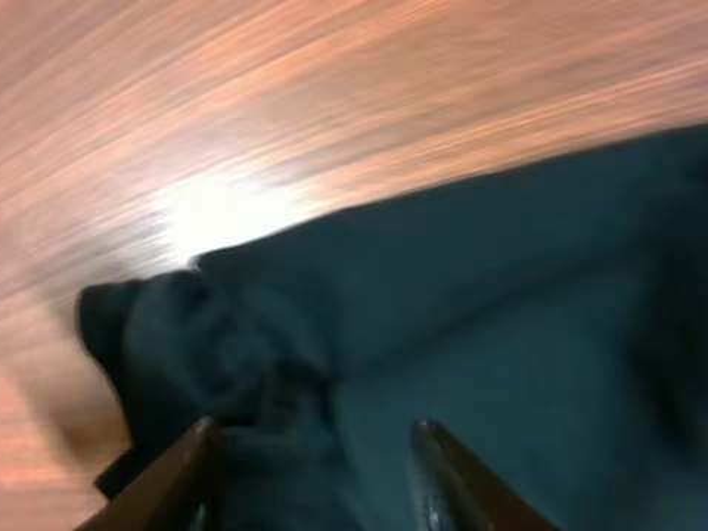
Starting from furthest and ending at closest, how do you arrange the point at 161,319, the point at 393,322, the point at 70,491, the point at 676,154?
1. the point at 70,491
2. the point at 161,319
3. the point at 393,322
4. the point at 676,154

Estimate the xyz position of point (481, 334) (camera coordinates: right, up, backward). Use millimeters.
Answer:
(57, -31, -218)

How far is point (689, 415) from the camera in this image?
193 mm

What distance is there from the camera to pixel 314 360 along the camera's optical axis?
0.818 ft

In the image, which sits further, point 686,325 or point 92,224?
point 92,224

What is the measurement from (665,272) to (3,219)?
1.342 feet

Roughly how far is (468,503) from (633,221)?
0.17 metres

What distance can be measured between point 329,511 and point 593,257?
18.1 cm

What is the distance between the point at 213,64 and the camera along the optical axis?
0.26 meters

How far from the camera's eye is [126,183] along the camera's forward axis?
0.957ft

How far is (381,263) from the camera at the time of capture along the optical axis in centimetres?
23.4

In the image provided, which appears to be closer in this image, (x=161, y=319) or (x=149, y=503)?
(x=149, y=503)

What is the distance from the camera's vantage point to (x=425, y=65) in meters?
0.22

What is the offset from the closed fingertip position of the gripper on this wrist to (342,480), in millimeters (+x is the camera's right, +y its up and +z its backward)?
(0, -77, -154)

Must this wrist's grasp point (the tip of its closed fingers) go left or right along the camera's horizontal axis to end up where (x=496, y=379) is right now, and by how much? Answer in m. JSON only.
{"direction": "right", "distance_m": 0.069}

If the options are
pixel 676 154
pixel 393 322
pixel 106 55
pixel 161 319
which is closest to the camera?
pixel 676 154

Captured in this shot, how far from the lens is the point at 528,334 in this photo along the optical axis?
0.694ft

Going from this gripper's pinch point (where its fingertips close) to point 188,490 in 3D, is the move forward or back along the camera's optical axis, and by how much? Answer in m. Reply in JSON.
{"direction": "back", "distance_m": 0.027}

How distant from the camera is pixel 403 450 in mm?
235

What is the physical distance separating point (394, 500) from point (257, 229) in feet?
0.51

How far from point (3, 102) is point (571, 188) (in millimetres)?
378

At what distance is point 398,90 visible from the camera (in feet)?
0.75

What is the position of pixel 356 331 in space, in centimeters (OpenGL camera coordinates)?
(0.1, -3.3, -24.1)

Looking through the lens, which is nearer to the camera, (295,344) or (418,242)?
(418,242)

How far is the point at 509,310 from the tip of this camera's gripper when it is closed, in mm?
141

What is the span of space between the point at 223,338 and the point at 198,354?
0.02m

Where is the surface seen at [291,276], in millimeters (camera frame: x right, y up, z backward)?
(-33, -6, -250)
